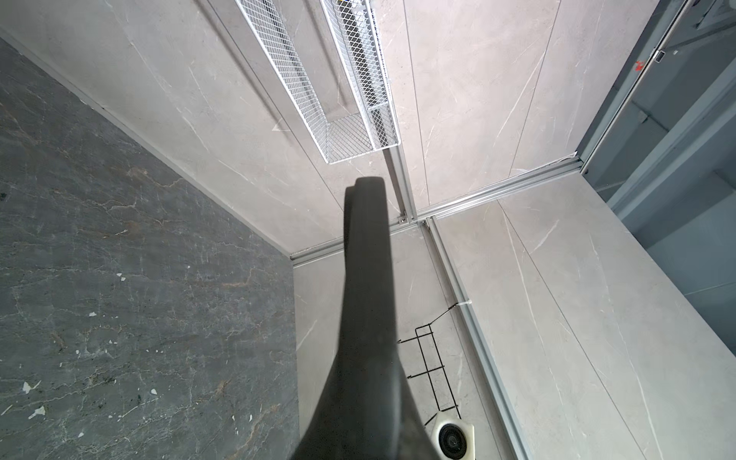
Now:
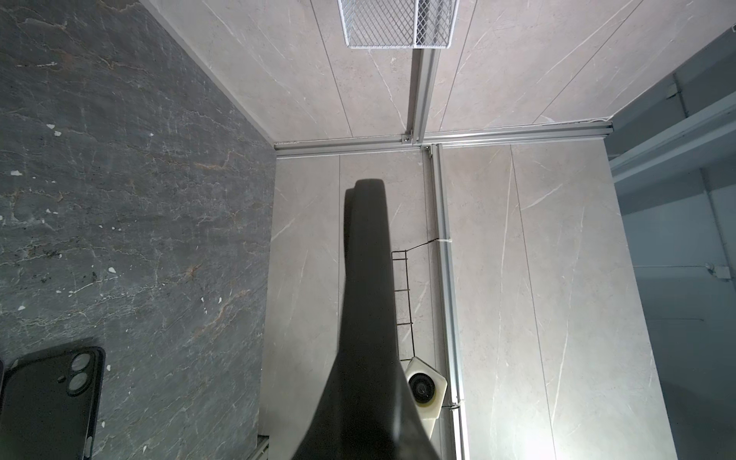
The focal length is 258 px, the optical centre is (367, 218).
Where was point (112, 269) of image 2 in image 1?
[153, 391]
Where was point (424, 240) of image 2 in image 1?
[445, 309]
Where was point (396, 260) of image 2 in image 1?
[422, 336]
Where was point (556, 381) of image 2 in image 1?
[655, 445]
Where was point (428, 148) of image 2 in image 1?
[424, 223]
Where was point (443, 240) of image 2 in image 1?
[463, 303]
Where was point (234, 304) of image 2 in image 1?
[265, 422]
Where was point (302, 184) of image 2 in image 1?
[319, 284]
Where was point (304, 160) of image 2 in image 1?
[317, 262]
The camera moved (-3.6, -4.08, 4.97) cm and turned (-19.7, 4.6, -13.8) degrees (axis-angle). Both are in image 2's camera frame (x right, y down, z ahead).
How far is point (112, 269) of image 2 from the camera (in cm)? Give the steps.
Match in image 1: (153, 391)
Lens distortion: small, but non-square pixels can throw off triangulation
Depth: about 30.8 cm
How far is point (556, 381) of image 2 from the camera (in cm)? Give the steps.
Match in image 1: (655, 445)
Lens distortion: small, but non-square pixels can throw off triangulation
Depth: about 61.7 cm
